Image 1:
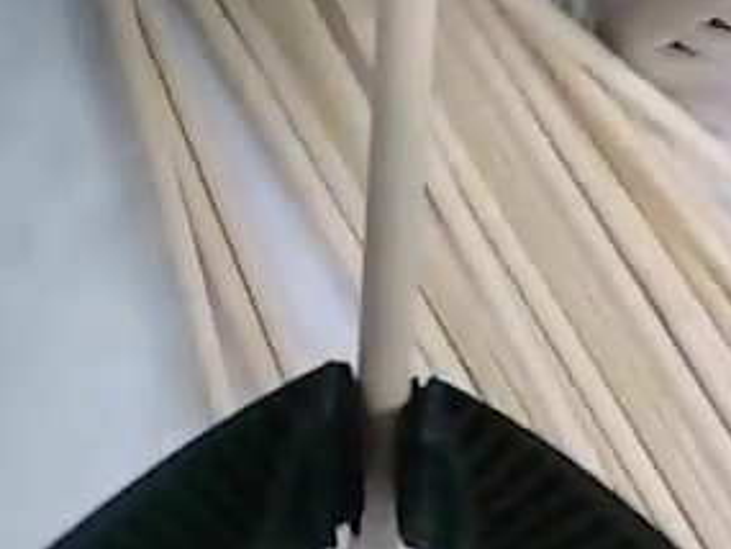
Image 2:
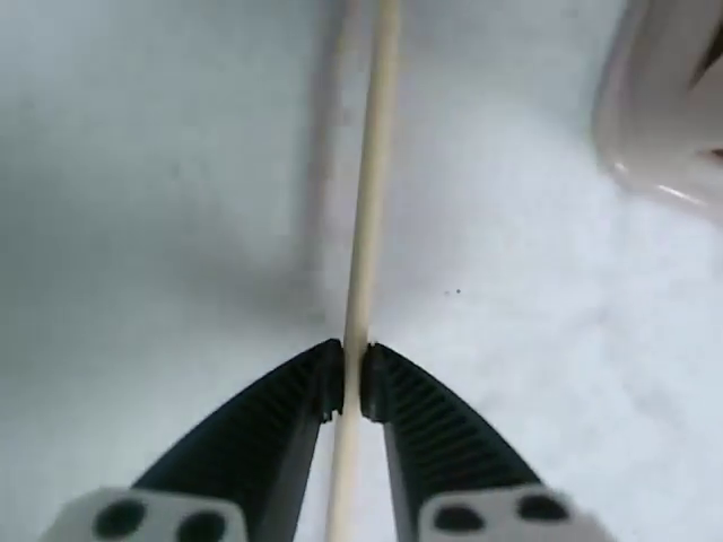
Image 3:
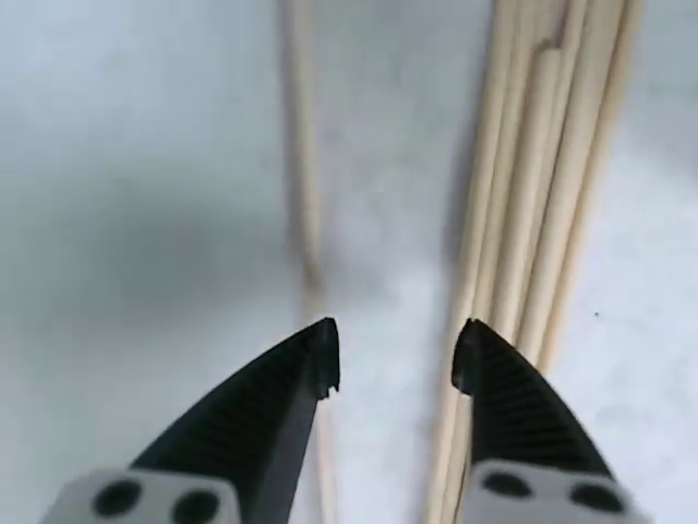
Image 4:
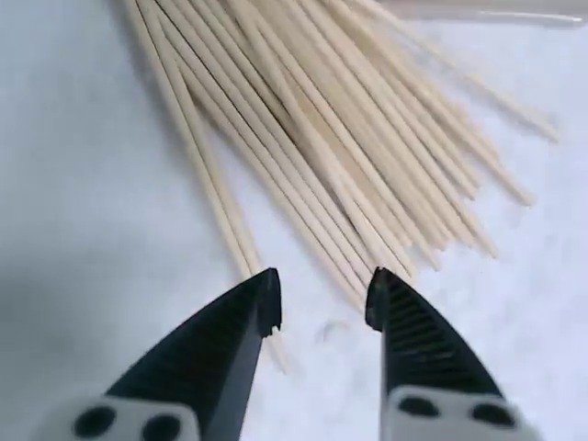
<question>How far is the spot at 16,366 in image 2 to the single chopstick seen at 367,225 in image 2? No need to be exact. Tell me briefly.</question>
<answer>It comes to 96 mm.</answer>
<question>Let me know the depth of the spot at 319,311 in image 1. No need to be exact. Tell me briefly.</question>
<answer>Around 231 mm.</answer>
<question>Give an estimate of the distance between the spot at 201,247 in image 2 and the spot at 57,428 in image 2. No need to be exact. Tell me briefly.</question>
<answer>I get 61 mm.</answer>
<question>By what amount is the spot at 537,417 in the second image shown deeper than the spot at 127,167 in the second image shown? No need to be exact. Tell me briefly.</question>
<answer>By about 25 mm.</answer>
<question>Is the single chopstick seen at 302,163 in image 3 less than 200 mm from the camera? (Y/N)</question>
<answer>Y</answer>
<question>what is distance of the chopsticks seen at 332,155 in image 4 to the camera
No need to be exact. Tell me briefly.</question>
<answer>Around 194 mm.</answer>
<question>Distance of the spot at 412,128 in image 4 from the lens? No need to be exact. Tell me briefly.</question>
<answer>It's 200 mm away.</answer>
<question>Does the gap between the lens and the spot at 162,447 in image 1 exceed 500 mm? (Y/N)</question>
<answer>N</answer>
